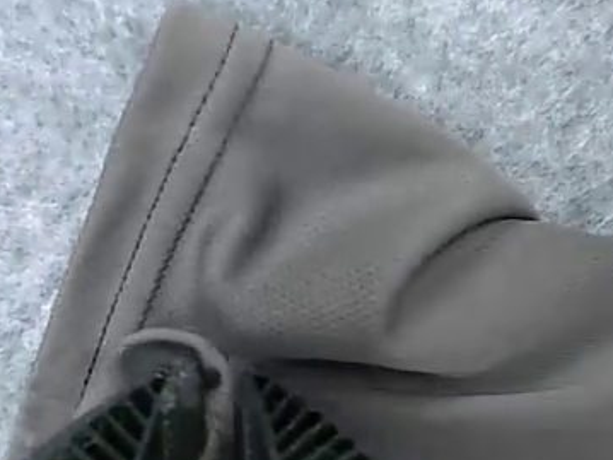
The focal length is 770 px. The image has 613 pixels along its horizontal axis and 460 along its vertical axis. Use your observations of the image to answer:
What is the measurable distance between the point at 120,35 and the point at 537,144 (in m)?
0.08

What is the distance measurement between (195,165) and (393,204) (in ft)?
0.12

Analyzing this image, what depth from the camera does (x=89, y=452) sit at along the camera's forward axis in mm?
104

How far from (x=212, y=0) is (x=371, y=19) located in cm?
3.0

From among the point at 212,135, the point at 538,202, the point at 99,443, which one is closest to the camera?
the point at 99,443

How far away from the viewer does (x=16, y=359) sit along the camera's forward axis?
0.16 meters

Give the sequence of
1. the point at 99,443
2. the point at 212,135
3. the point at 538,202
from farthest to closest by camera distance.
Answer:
the point at 538,202
the point at 212,135
the point at 99,443

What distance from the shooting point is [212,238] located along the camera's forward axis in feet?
0.47

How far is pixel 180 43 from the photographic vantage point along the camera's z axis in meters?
0.14

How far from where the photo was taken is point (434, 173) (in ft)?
0.48

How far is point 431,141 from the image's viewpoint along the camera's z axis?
0.479 feet

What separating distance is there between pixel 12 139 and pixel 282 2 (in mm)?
57

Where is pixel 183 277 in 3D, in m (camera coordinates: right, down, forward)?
(-0.023, 0.009, 0.143)

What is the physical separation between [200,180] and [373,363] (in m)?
0.05

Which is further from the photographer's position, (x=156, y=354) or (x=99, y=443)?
(x=156, y=354)

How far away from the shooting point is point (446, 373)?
0.15m

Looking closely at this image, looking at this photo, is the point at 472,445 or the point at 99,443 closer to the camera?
the point at 99,443

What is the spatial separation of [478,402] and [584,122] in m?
0.06

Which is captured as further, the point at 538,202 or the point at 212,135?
the point at 538,202

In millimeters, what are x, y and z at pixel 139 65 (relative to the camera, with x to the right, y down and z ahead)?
(-31, -31, 144)

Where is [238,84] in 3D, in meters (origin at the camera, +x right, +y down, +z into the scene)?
(-0.012, -0.026, 0.139)

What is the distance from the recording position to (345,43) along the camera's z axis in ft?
0.49

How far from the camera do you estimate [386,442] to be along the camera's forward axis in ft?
0.51
